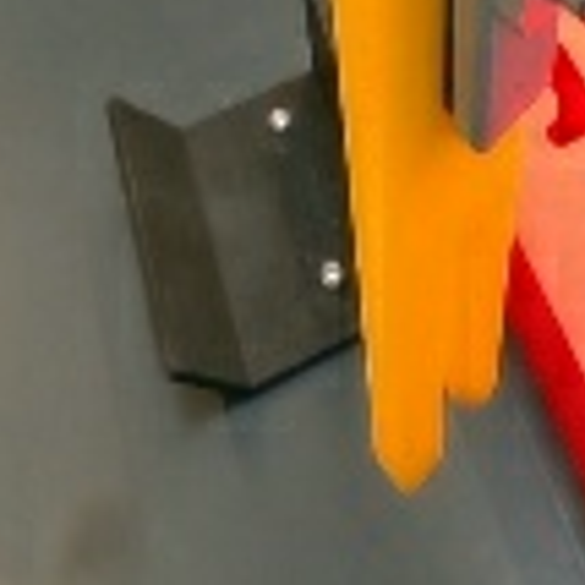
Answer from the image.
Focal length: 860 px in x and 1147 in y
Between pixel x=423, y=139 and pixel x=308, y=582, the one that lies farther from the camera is pixel x=308, y=582.
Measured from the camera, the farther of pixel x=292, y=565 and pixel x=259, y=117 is pixel x=259, y=117.
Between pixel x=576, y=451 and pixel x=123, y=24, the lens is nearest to pixel x=576, y=451.
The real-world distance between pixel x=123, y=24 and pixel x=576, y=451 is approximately 0.301 m.
